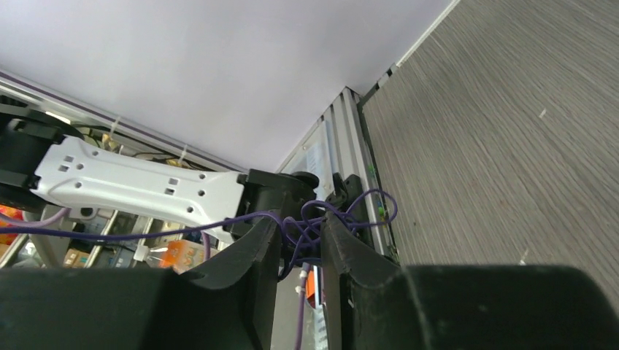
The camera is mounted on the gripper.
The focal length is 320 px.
Question: Let me know the depth of pixel x=609, y=230. Report lengths in cm. No need to be exact. Spell it out.
Answer: eighteen centimetres

Question: Quick check: how far is pixel x=265, y=167 from pixel x=468, y=230? Report lengths in cm. No need to be exact. Spell it out.
Answer: fifty centimetres

Question: How far does pixel x=387, y=16 sit from pixel x=131, y=63? Report lengths in cm. No need to be exact. Spell it out.
Answer: forty-two centimetres

Question: Let me know the depth of pixel x=454, y=187. Report lengths in cm. No need to be exact. Spell it out.
Answer: twenty-nine centimetres

